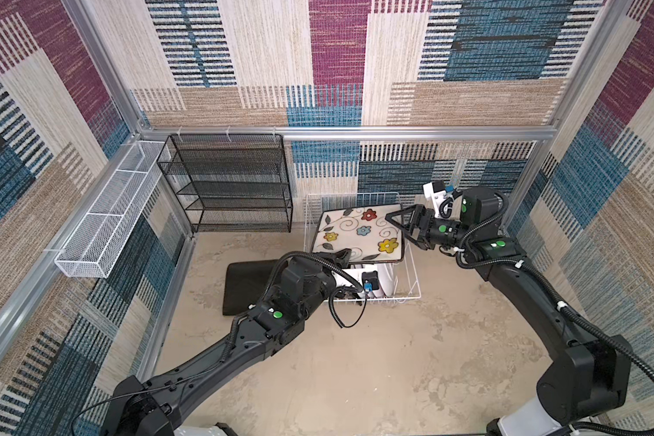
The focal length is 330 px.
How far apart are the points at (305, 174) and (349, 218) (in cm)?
35.5
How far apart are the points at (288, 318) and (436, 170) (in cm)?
79.1
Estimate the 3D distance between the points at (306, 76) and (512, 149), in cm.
67.2
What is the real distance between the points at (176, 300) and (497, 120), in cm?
112.3
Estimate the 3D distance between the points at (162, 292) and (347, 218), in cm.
68.7
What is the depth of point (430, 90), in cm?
88.7
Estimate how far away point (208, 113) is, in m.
0.921
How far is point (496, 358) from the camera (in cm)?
90.6
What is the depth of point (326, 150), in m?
1.034
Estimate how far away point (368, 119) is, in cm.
95.5
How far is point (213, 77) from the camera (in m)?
0.846
